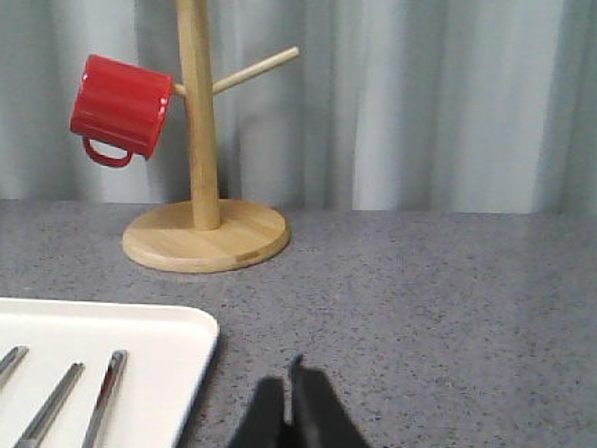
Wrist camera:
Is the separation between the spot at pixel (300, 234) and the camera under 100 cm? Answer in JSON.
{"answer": true}
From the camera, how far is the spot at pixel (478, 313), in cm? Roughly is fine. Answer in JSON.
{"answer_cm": 49}
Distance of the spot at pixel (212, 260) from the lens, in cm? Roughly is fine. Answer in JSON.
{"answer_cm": 55}
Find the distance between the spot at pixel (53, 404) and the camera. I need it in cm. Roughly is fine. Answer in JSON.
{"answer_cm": 39}
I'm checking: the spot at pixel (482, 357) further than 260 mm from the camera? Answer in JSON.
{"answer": true}
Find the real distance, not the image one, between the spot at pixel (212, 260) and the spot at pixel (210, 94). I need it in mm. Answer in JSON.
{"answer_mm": 137}
